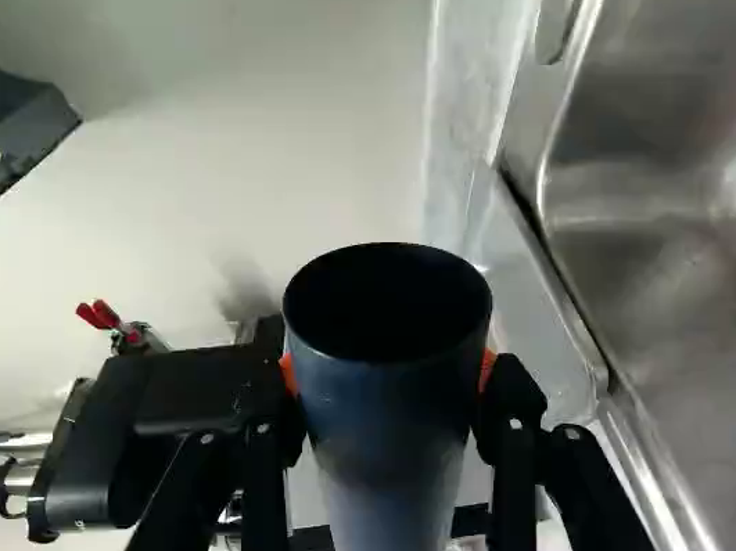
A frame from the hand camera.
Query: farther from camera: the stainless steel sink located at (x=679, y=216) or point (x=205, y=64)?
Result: point (x=205, y=64)
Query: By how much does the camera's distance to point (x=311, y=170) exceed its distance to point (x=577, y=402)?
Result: 21.5 centimeters
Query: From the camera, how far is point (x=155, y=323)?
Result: 75.5 centimeters
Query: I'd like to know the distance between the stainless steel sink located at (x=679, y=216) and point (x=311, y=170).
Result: 44.8 centimeters
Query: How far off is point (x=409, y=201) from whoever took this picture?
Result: 54.2 centimeters
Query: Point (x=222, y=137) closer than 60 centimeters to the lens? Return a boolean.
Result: true
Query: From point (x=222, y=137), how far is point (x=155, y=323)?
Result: 50.3 centimeters
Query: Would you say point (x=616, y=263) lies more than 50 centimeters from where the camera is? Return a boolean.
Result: false
